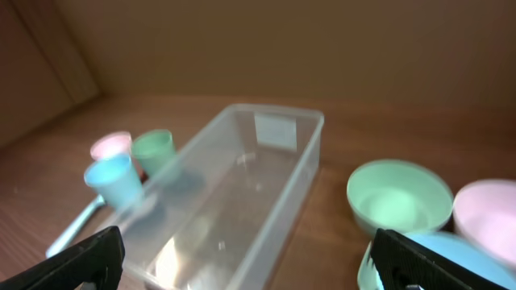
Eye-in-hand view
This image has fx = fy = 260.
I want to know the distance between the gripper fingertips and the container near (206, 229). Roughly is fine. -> 323mm
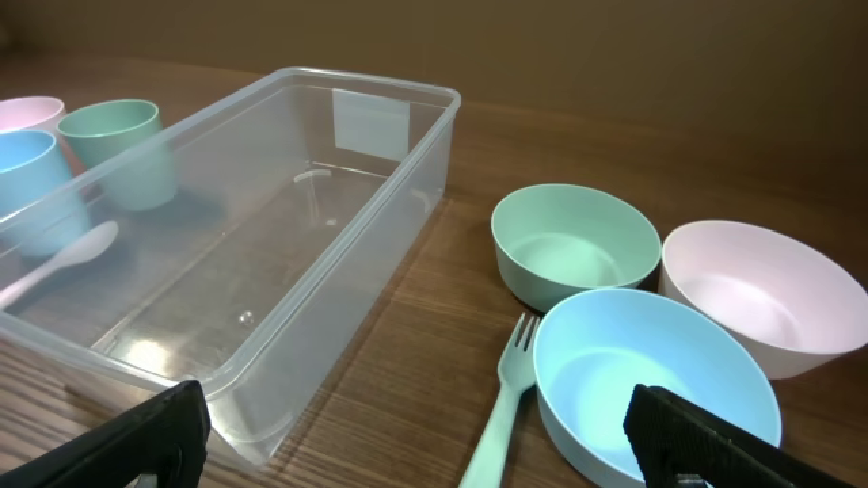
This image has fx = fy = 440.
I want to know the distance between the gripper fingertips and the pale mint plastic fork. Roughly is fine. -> 202mm
